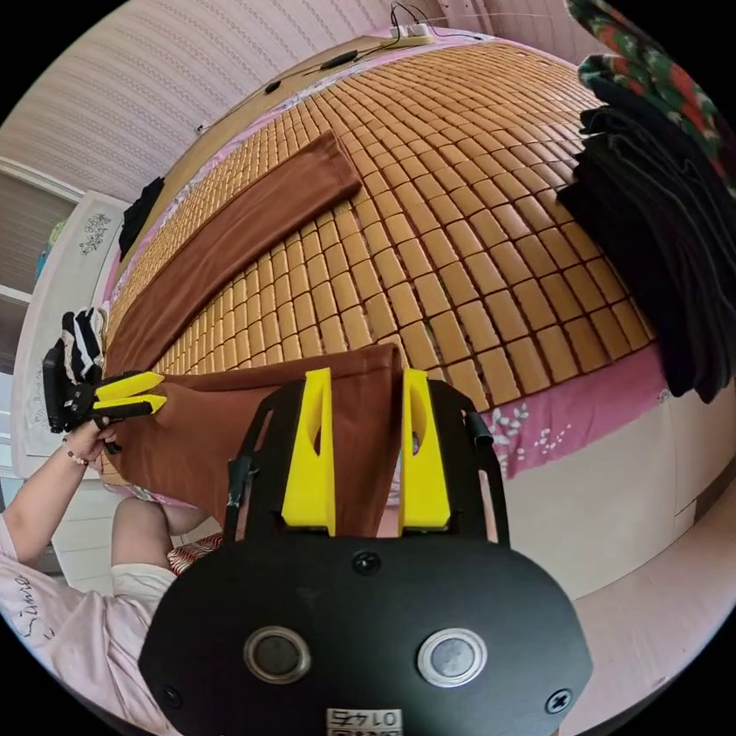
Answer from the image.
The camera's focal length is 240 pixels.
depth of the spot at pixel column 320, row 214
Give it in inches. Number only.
11.0
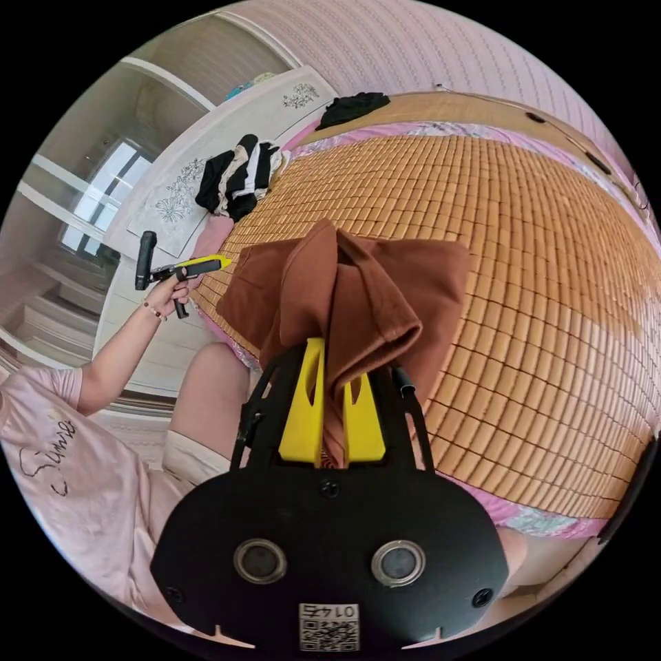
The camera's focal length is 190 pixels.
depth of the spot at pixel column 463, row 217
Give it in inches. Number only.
11.3
